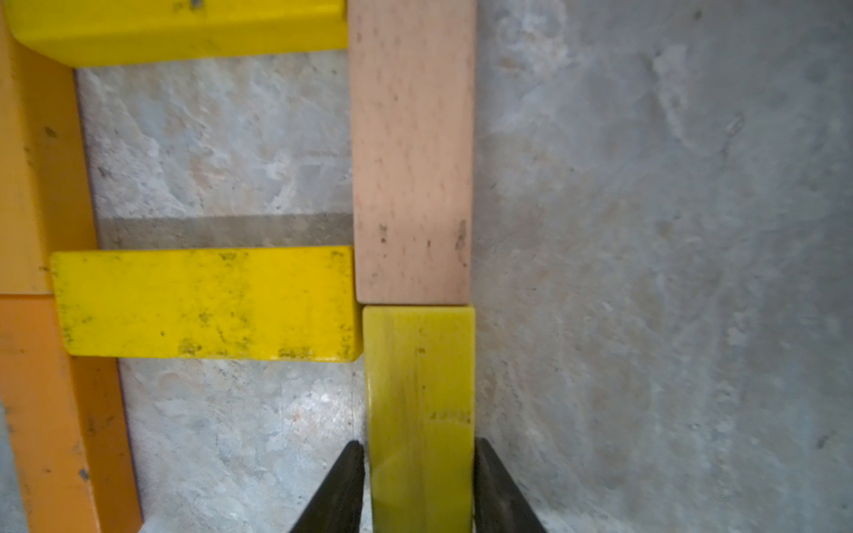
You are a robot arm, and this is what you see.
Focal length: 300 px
Please give the three-axis offset from the jaws to the small yellow wooden building block at pixel (x=84, y=32). I need it in centimetres. Reply in plain English.
To get to the small yellow wooden building block at pixel (x=84, y=32): 8.5 centimeters left, 10.8 centimeters up and 3.2 centimeters forward.
Aligning with the orange block at pixel (x=60, y=393). Lateral correction? Vertical correction? I need it in centimetres. Tell me briefly.
11.3 centimeters left and 1.6 centimeters up, then it's aligned.
Along the gripper's pointing direction, how far is the fingertip plane from the orange block at pixel (x=60, y=393)? I need it in centimetres. Tell me briefly.
The orange block at pixel (x=60, y=393): 0.7 centimeters.
